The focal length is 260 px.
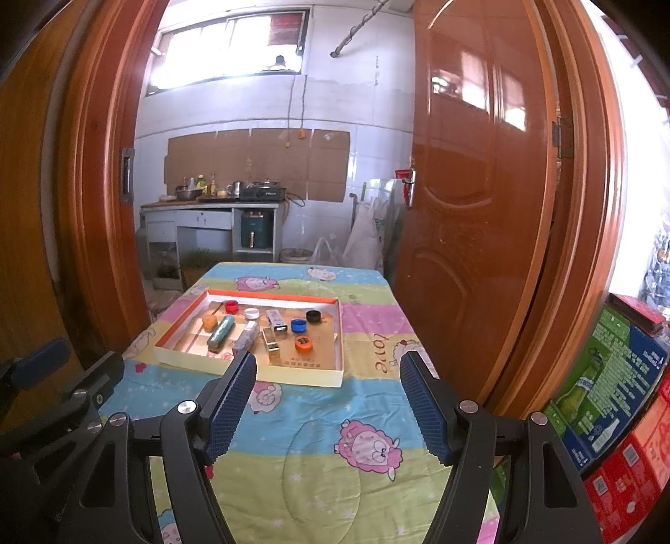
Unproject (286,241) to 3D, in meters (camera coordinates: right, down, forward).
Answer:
(-0.402, -0.412, 2.297)

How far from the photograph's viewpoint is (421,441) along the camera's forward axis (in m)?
0.27

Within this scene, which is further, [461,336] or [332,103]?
[332,103]

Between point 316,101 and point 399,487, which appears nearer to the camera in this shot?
point 399,487

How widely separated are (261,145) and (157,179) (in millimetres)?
1168

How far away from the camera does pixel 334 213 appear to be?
2265 millimetres

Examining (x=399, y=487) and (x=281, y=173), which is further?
(x=281, y=173)

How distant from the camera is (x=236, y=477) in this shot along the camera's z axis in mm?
205

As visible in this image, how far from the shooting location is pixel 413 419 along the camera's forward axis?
0.30 meters

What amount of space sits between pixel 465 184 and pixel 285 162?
1808mm

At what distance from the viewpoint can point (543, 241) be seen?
0.42 metres

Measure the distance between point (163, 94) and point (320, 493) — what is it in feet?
10.51

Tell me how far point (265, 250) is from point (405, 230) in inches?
45.50

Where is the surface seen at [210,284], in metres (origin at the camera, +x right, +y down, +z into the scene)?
(-0.327, -0.007, 0.650)

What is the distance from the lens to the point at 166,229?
5.778ft

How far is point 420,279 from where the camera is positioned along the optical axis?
105.1 centimetres

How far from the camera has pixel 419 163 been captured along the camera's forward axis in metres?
1.03

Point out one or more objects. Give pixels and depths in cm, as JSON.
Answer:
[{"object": "shallow cardboard tray", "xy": [339, 373], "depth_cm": 34.3}]
